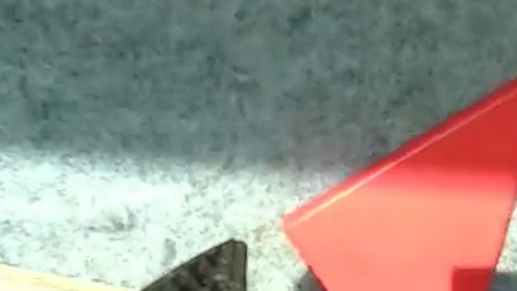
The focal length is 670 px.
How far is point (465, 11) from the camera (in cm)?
15.2
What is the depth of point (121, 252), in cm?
16.4
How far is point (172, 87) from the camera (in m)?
0.158
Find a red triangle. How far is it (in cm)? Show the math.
Position in the image: (402, 242)
Opposite edges: (306, 204), (496, 258)
Size in the image = sqrt((496 - 306)**2 + (258 - 204)**2) = 198 px
True size ~ 4.6 cm
Depth = focal length * true size / size in the image = 670 * 4.6 / 198 = 15.6 cm
